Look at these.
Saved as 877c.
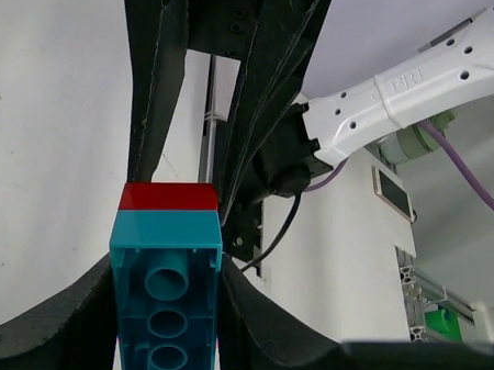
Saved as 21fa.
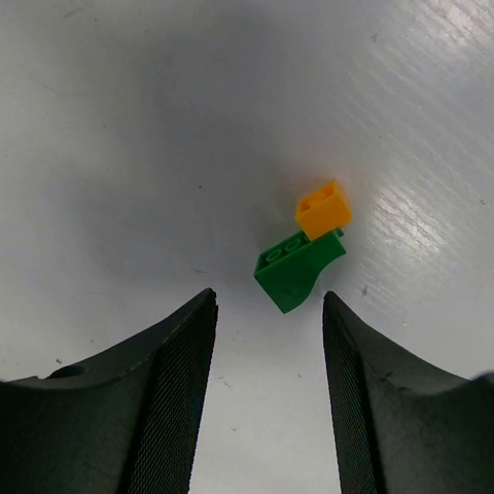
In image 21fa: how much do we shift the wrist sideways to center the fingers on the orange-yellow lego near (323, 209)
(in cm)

1.8 right

